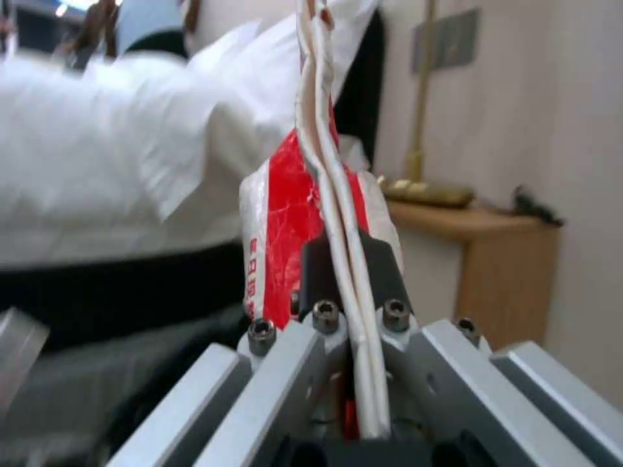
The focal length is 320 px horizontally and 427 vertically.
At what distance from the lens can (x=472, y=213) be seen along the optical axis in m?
0.538

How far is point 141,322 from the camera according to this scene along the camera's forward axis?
2.044ft

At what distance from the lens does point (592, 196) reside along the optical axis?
0.570 m

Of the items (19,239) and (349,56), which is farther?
(349,56)

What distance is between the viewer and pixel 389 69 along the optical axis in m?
0.933

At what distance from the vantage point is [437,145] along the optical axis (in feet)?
2.690

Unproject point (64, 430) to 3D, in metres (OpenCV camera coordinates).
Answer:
(-0.440, 0.262, 0.559)

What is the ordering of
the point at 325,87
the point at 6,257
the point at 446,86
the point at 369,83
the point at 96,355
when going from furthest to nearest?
1. the point at 369,83
2. the point at 446,86
3. the point at 96,355
4. the point at 6,257
5. the point at 325,87

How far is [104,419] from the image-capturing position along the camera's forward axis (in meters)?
0.591

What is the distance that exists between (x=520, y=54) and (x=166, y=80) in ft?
2.312

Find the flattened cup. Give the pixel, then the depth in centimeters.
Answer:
(293,220), 15.9 centimeters

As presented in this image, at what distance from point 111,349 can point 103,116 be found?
1.061ft

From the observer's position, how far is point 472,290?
17.07 inches

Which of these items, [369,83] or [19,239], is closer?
[19,239]

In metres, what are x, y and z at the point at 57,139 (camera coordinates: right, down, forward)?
(-0.401, -0.112, 0.495)

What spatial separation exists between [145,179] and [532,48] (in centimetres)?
77.1

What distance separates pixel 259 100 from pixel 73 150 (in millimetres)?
422

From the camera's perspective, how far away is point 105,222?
1.743 feet
